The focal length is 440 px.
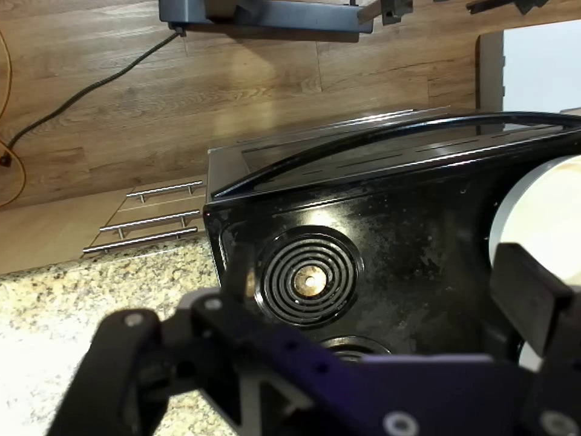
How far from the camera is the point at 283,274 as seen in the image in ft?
2.365

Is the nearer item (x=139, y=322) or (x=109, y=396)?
(x=109, y=396)

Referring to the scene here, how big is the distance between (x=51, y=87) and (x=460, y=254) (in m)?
1.272

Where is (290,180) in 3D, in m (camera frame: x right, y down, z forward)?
(0.000, -0.062, 0.729)

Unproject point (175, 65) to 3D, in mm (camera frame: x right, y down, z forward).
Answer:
(-362, -484, 1407)

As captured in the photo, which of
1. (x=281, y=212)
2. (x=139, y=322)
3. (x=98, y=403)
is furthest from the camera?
(x=281, y=212)

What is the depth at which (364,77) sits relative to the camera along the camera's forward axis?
1.535m

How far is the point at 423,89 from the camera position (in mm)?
1588

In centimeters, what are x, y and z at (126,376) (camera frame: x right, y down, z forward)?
(-3.3, 3.2, 8.9)

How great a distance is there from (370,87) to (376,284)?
38.67 inches

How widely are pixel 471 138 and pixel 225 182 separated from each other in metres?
0.459

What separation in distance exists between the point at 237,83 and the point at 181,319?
1428mm

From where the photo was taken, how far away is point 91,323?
743 millimetres

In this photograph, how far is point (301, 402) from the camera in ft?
0.262

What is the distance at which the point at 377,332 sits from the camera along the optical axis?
78.8cm

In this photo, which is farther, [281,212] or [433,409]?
[281,212]

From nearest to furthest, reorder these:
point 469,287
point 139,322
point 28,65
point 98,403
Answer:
point 98,403, point 139,322, point 469,287, point 28,65

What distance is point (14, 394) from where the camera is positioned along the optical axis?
0.759 metres

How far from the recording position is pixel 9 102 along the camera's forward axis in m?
1.356

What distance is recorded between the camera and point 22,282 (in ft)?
2.317

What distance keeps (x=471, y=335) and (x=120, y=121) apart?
1.191 m

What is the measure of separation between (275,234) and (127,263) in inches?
9.71

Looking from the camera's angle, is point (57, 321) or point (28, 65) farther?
point (28, 65)
